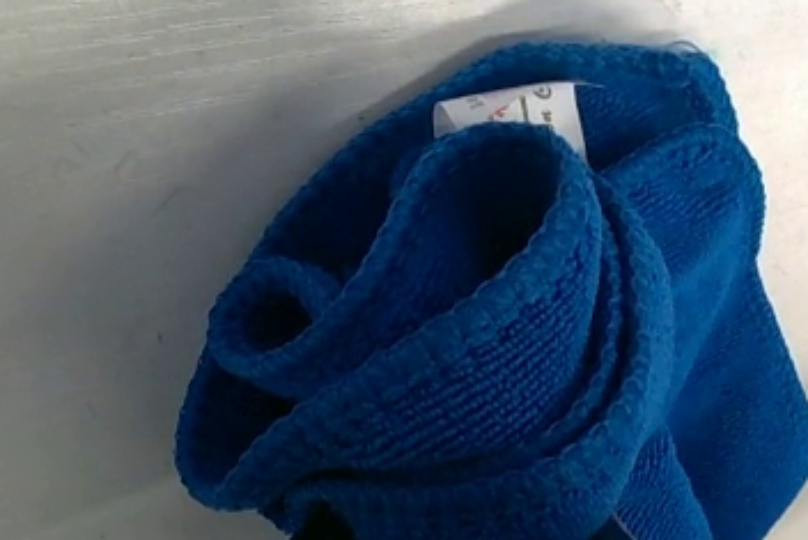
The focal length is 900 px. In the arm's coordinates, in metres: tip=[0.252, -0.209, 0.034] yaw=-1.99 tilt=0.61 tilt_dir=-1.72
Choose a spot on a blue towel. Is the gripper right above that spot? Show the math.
Blue towel: pixel (492, 343)
Where the gripper would land: (399, 379)
Error right in the picture ≈ -0.010 m, after correcting for the viewing angle (in raw pixels, the point is right of the landing spot)
Error up in the picture ≈ 0.047 m
Picture right, in the arm's axes = (cos(yaw), sin(yaw)) = (cos(-1.99), sin(-1.99)) = (-0.407, -0.913)
Picture up, in the arm's axes = (-sin(yaw), cos(yaw)) = (0.913, -0.407)
Move = error right × picture right + error up × picture up = -0.010 × (-0.407, -0.913) + 0.047 × (0.913, -0.407) = (0.047, -0.010) m
New position = tip + move = (0.252, -0.209) + (0.047, -0.010) = (0.299, -0.219) m
Length of the move = √(0.047² + (-0.010)²) = 0.048 m
Lined up (within 0.02 m)? 0.048 ≥ 0.02, so no
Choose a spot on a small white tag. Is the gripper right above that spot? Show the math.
Small white tag: pixel (547, 102)
Where the gripper would land: (399, 379)
Error right in the picture ≈ 0.024 m
Error up in the picture ≈ 0.052 m
Picture right, in the arm's axes = (cos(yaw), sin(yaw)) = (cos(-1.99), sin(-1.99)) = (-0.407, -0.913)
Picture up, in the arm's axes = (-sin(yaw), cos(yaw)) = (0.913, -0.407)
Move = error right × picture right + error up × picture up = 0.024 × (-0.407, -0.913) + 0.052 × (0.913, -0.407) = (0.038, -0.043) m
New position = tip + move = (0.252, -0.209) + (0.038, -0.043) = (0.290, -0.252) m
Length of the move = √(0.038² + (-0.043)²) = 0.057 m
Lined up (within 0.02 m)? 0.057 ≥ 0.02, so no
